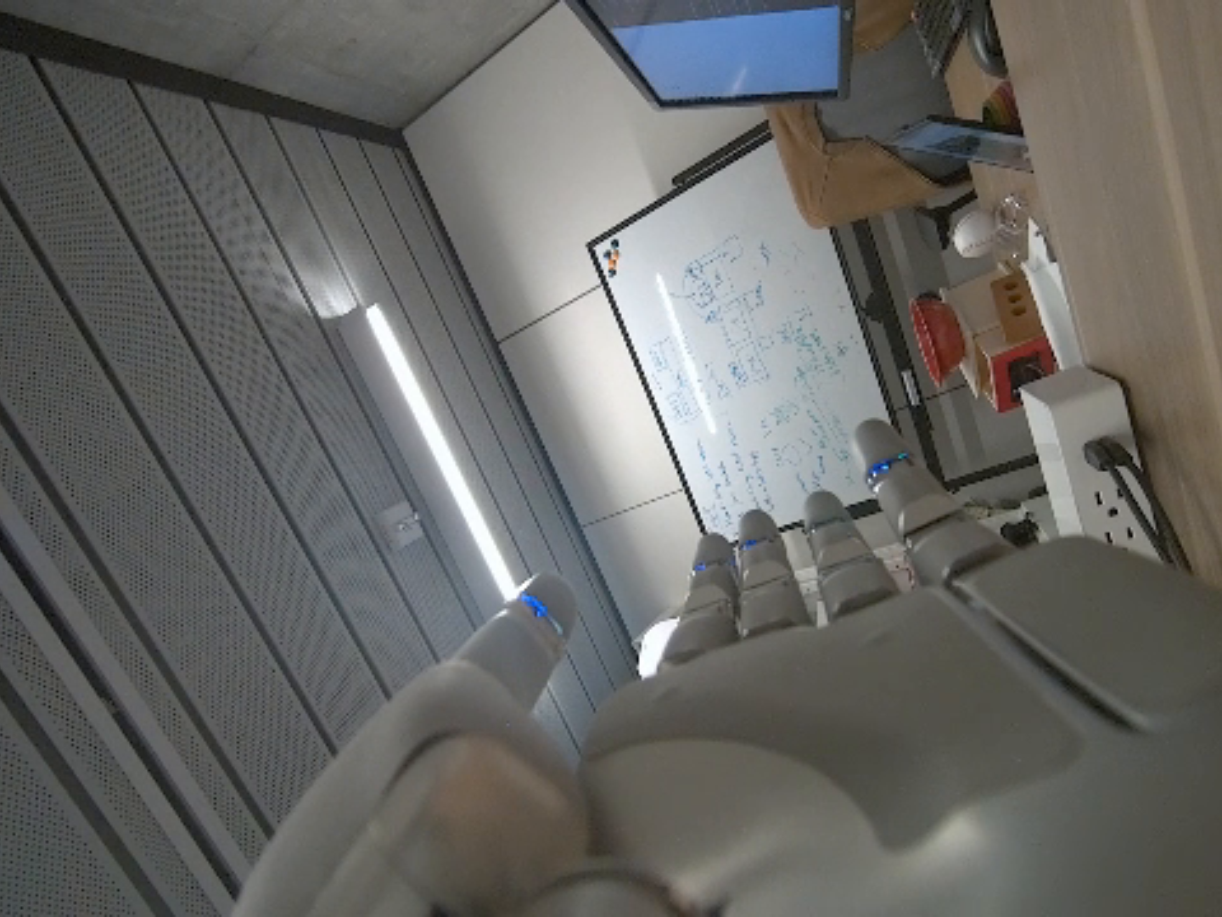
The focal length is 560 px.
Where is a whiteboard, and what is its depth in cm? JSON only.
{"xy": [721, 271], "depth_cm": 193.4}
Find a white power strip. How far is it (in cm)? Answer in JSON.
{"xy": [1078, 398], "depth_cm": 39.3}
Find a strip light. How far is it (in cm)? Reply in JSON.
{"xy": [375, 314], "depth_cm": 177.8}
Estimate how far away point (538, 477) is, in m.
2.568
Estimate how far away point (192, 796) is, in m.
1.139
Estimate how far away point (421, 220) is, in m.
2.340
